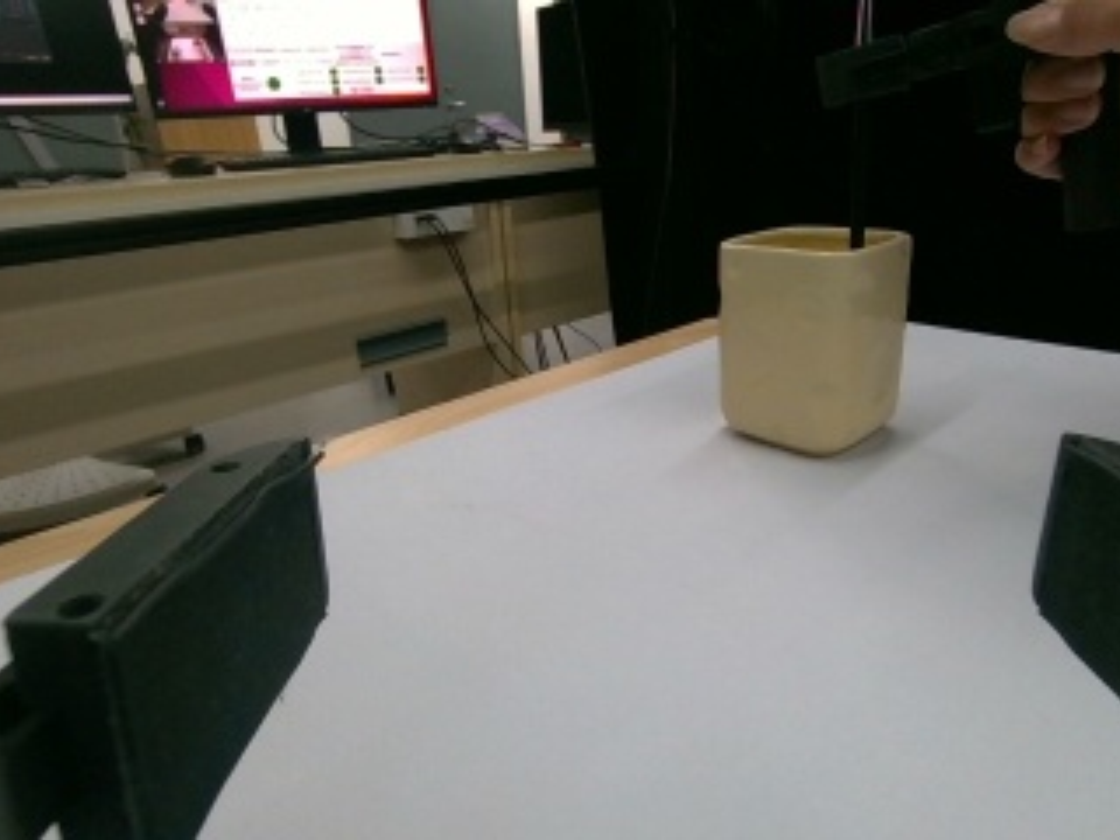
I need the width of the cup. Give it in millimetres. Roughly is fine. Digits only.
95

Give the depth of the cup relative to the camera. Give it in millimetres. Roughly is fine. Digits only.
372

